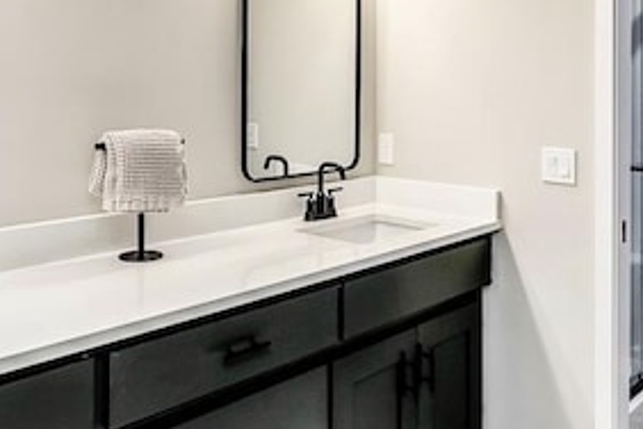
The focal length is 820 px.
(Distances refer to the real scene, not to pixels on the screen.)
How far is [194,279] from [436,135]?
1.28 m

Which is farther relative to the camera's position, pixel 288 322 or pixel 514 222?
pixel 514 222

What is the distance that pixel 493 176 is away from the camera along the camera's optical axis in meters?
2.80

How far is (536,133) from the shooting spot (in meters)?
2.67

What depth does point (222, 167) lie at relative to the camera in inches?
103

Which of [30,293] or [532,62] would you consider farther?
[532,62]

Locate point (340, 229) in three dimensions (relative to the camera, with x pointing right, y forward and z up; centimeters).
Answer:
(7, 279, -5)

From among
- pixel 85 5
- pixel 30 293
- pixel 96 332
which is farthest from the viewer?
pixel 85 5

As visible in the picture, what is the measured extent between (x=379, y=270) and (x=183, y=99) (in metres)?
0.78

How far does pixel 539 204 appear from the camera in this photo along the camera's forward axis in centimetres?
268

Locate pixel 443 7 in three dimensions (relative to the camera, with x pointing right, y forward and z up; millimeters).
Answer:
(423, 2883, 712)

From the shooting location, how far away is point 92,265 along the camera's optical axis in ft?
7.02

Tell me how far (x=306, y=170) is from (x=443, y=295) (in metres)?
0.66

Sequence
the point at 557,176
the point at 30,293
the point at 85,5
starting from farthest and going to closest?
the point at 557,176, the point at 85,5, the point at 30,293

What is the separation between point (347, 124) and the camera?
3009 millimetres

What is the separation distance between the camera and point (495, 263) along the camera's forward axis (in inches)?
111

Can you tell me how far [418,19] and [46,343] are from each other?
6.37 feet

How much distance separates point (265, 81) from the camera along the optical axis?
107 inches

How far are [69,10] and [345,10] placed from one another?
1116 millimetres

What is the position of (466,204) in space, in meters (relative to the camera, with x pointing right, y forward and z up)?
(0.50, 2.86, 0.03)

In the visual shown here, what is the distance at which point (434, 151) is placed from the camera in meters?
2.96

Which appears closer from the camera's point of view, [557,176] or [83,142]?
[83,142]

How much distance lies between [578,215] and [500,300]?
42cm
